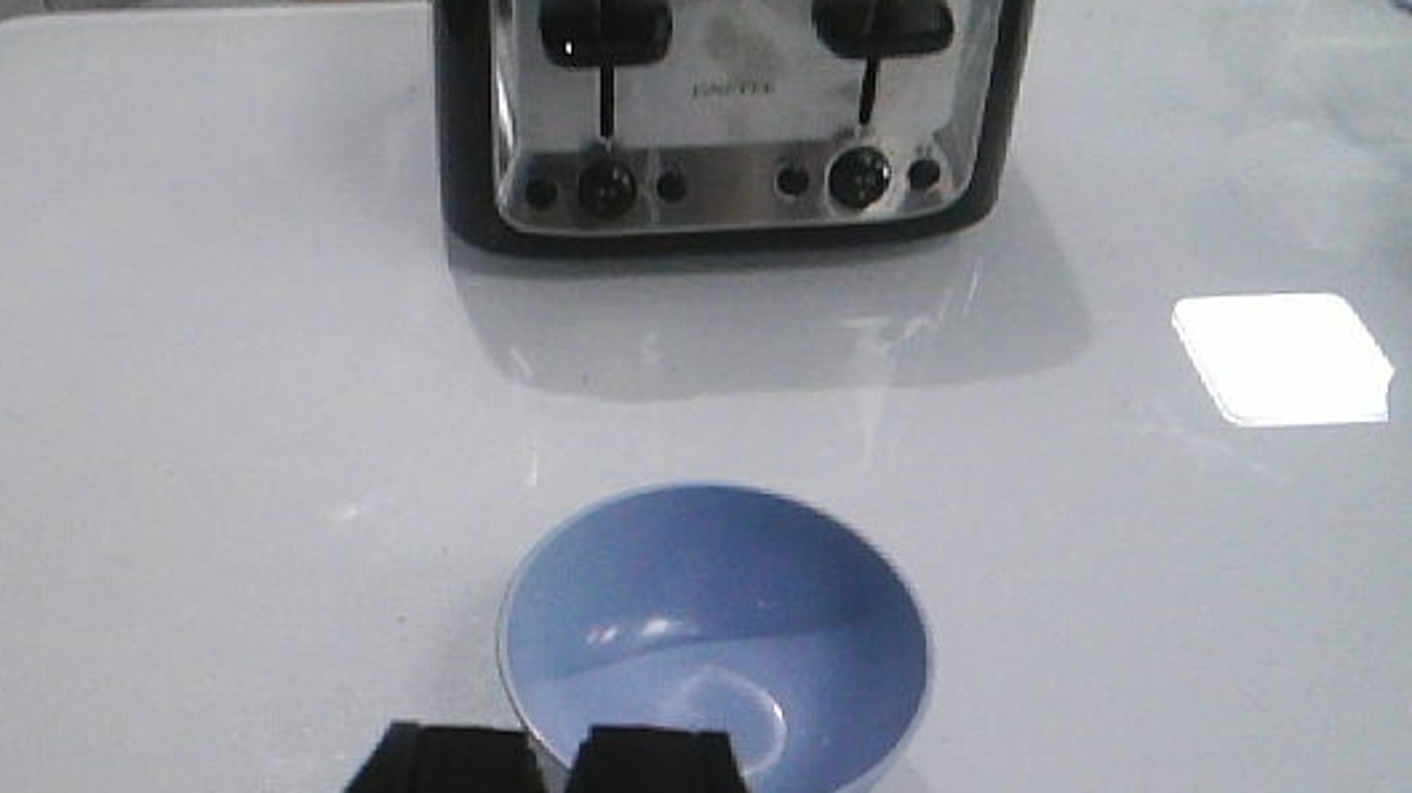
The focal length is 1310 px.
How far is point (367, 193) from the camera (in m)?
0.68
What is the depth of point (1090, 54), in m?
0.75
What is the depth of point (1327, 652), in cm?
46.1
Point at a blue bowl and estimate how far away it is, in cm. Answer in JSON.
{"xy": [727, 610], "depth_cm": 46.5}
